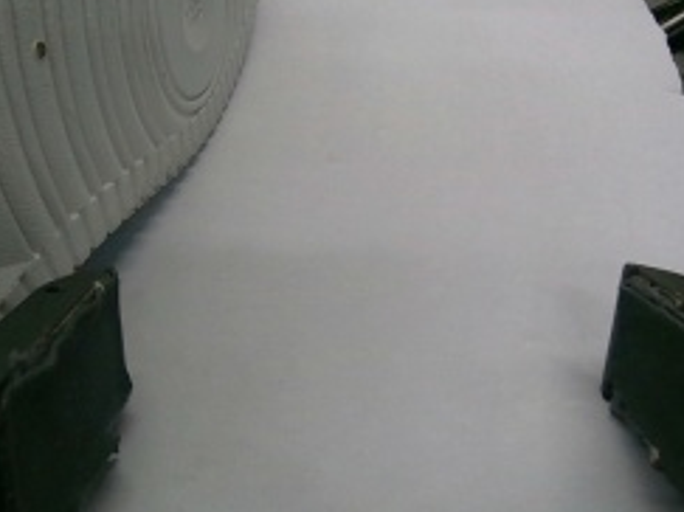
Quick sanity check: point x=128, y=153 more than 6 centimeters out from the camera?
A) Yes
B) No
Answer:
A
